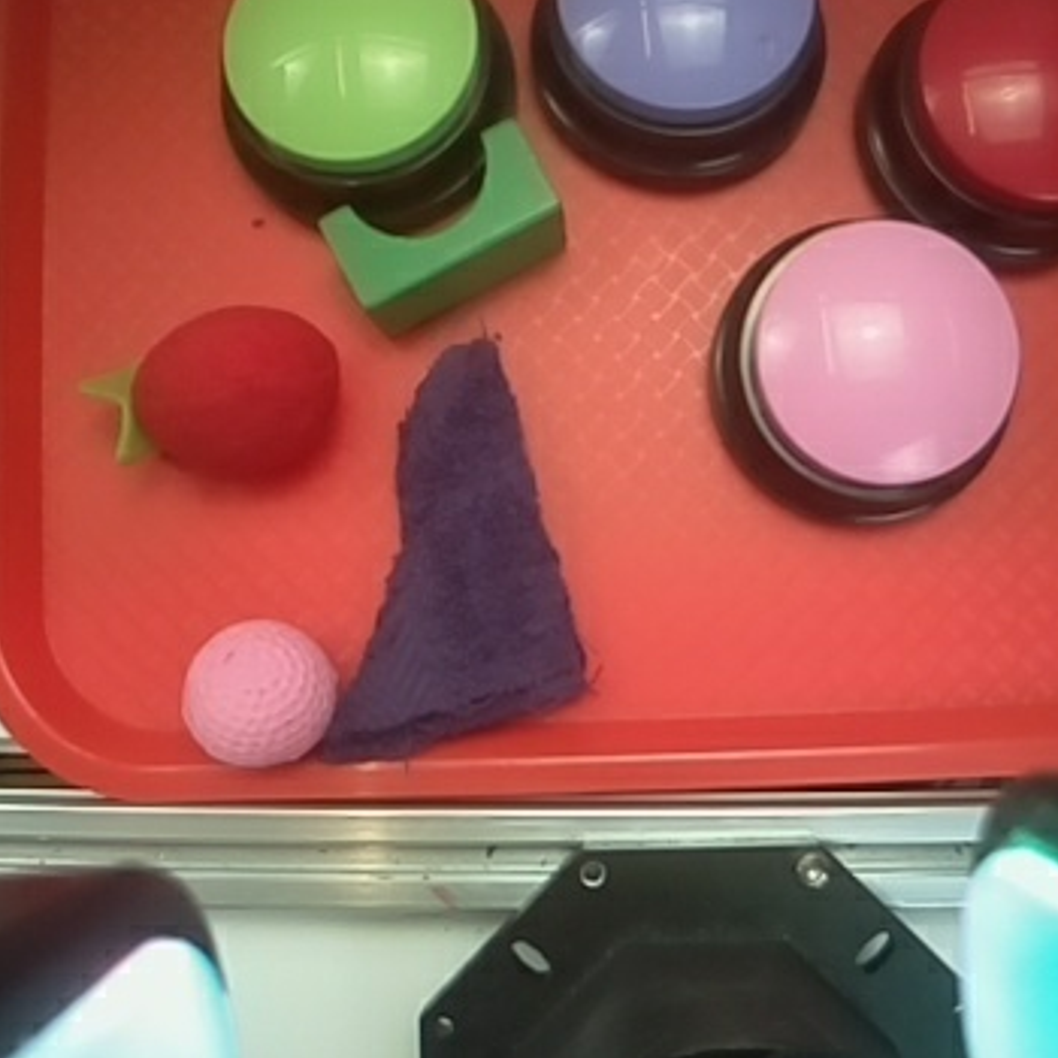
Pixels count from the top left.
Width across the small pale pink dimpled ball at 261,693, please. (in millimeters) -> about 39 mm
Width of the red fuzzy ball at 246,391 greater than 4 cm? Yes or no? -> yes
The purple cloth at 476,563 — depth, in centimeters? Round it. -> about 28 cm
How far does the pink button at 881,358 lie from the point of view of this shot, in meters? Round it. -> about 0.26 m
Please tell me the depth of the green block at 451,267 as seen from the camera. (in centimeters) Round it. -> about 27 cm
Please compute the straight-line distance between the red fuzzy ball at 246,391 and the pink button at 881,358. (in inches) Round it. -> about 6 in
